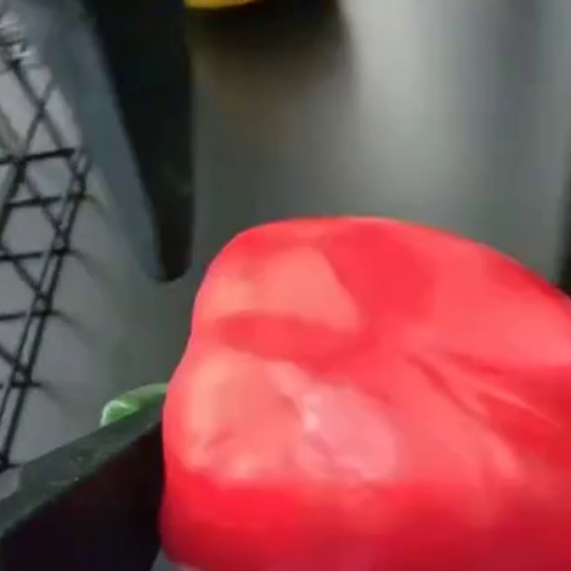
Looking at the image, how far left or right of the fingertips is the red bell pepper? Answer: left 0.3 centimeters
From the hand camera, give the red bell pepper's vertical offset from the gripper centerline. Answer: up 1.7 centimeters
